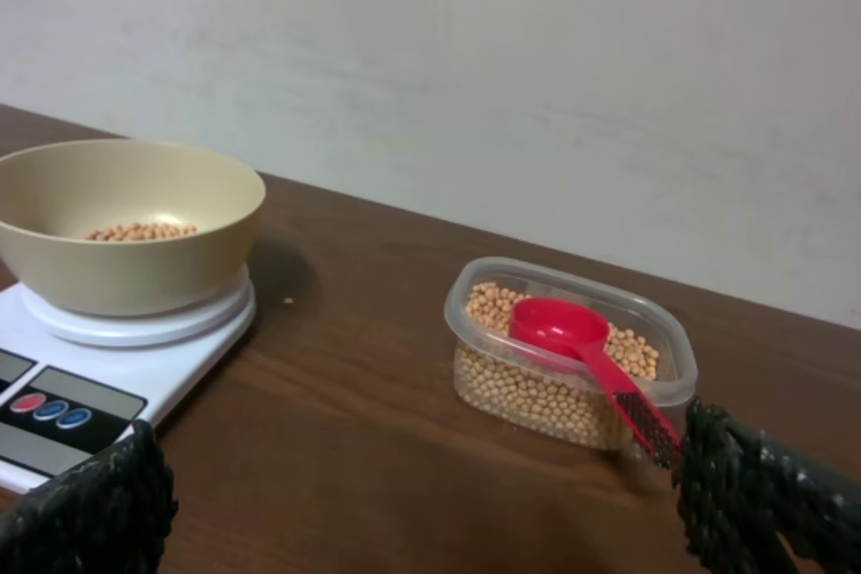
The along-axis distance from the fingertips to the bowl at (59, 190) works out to 0.28 meters.
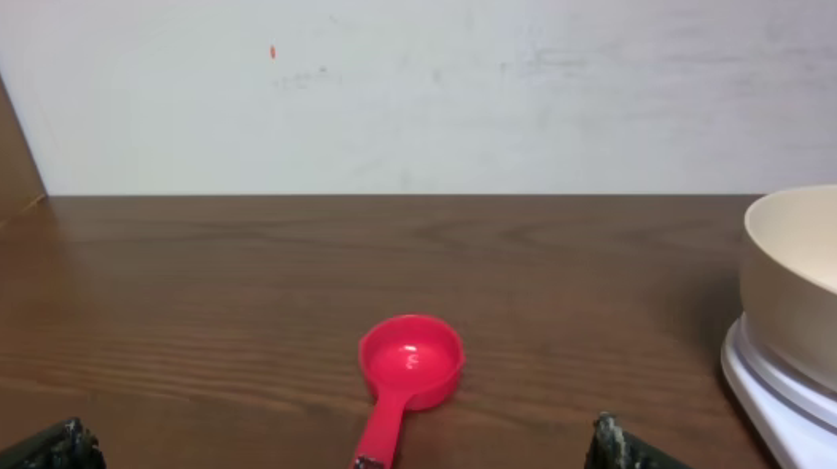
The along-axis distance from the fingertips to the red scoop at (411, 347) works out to 0.22 meters.
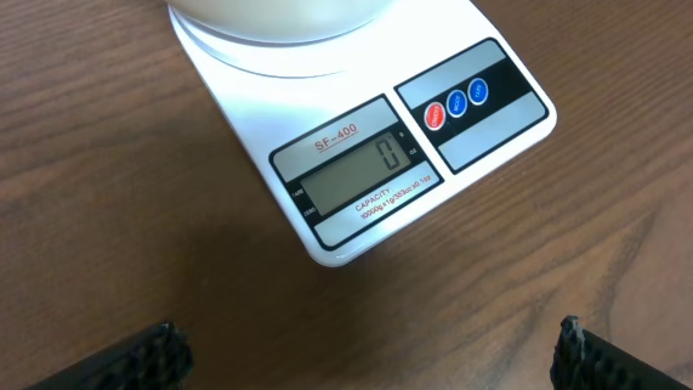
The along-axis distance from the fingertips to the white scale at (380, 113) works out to 0.13 meters.
